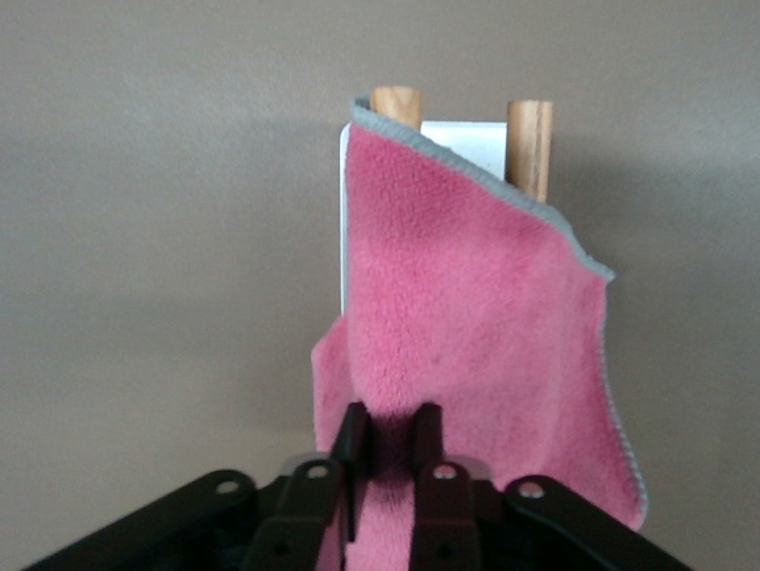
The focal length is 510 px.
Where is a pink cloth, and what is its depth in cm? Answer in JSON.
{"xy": [476, 314], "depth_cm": 15.3}
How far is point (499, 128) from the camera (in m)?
0.258
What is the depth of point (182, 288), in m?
0.282
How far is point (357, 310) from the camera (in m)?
0.145
